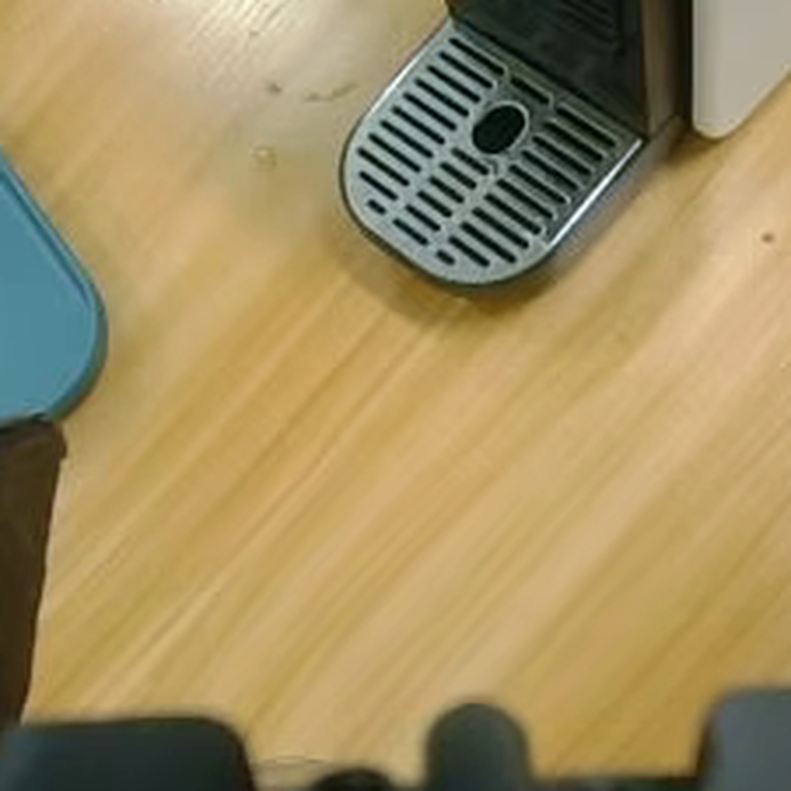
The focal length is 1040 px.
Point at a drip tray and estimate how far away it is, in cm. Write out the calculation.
Position in the image: (481, 162)
Opposite edges: (408, 260), (544, 78)
Size in pixels = √((544 − 408)² + (260 − 78)²) = 227 px
True size ≈ 7.4 cm
Distance from the camera = focal length × true size / size in pixels = 1040 × 7.4 / 227 = 33.9 cm
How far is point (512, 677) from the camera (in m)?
0.315
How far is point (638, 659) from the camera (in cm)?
30.9
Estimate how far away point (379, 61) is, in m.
0.378
